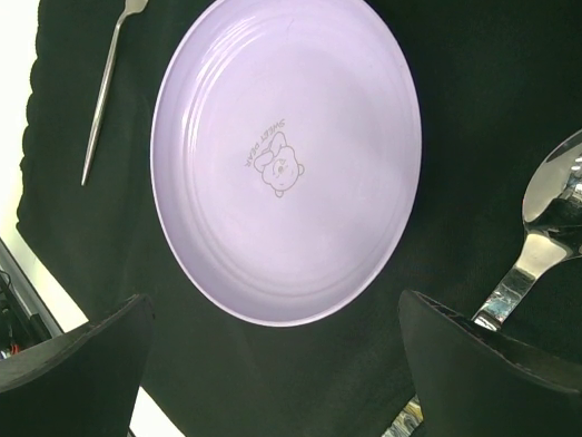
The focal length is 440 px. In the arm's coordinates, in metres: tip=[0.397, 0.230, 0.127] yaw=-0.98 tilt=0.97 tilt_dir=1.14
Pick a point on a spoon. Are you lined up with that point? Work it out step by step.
Spoon: pixel (578, 205)
Spot straight below the gripper: (406, 267)
Error right in the image ≈ 0.080 m
Error up in the image ≈ 0.034 m
Image right, in the arm's axes = (cos(yaw), sin(yaw)) = (cos(-0.98), sin(-0.98)) = (0.557, -0.830)
Image up, in the arm's axes = (-sin(yaw), cos(yaw)) = (0.830, 0.557)
Move = error right × image right + error up × image up = 0.080 × (0.557, -0.830) + 0.034 × (0.830, 0.557) = (0.073, -0.047) m
Target = tip + move = (0.397, 0.230) + (0.073, -0.047) = (0.470, 0.183) m
Length of the move = √(0.073² + (-0.047)²) = 0.087 m
Lined up (within 0.02 m)? 0.087 ≥ 0.02, so no
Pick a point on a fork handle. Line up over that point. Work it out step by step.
Fork handle: pixel (117, 29)
Spot straight below the gripper: (406, 267)
Error right in the image ≈ -0.265 m
Error up in the image ≈ 0.192 m
Image right, in the arm's axes = (cos(yaw), sin(yaw)) = (cos(-0.98), sin(-0.98)) = (0.557, -0.830)
Image up, in the arm's axes = (-sin(yaw), cos(yaw)) = (0.830, 0.557)
Move = error right × image right + error up × image up = -0.265 × (0.557, -0.830) + 0.192 × (0.830, 0.557) = (0.012, 0.327) m
Target = tip + move = (0.397, 0.230) + (0.012, 0.327) = (0.409, 0.557) m
Length of the move = √(0.012² + 0.327²) = 0.327 m
Lined up before the move (within 0.02 m)? 0.327 ≥ 0.02, so no
